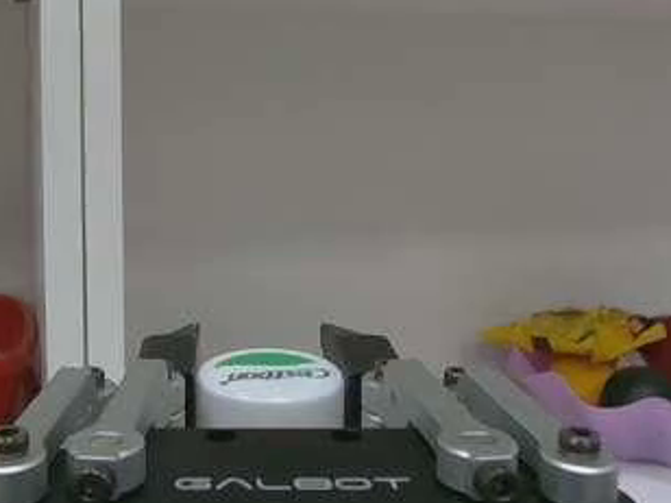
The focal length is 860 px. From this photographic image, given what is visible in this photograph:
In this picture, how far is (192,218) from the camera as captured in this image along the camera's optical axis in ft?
2.194

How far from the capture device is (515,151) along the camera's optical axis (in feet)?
2.511

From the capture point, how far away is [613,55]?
0.784 metres

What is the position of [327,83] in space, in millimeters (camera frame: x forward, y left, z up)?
(688, 6, 136)

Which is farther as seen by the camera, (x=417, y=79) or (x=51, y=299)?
(x=417, y=79)

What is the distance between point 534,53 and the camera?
75.4cm

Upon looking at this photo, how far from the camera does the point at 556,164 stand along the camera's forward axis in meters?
0.783

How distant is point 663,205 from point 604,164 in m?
0.078

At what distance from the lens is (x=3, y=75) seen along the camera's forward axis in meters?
0.591

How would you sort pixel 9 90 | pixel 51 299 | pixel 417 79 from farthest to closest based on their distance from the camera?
pixel 417 79 → pixel 9 90 → pixel 51 299

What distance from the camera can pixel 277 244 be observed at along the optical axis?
0.699 metres

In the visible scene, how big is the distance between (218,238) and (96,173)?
281 millimetres

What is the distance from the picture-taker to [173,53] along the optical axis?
0.637 m

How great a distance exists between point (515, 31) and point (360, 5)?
0.201 metres

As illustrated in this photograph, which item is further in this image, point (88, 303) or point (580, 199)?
point (580, 199)

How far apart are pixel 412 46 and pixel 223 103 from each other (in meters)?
0.169

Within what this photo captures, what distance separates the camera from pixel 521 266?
2.588 ft

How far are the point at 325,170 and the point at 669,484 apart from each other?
33.0 cm

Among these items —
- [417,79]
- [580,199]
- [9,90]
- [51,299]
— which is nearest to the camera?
[51,299]

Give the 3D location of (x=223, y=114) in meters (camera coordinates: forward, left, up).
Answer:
(0.661, 0.088, 0.108)

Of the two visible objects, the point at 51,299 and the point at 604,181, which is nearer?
the point at 51,299

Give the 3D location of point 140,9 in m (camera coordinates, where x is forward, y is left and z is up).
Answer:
(0.602, 0.143, 0.178)

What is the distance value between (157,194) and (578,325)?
344 mm
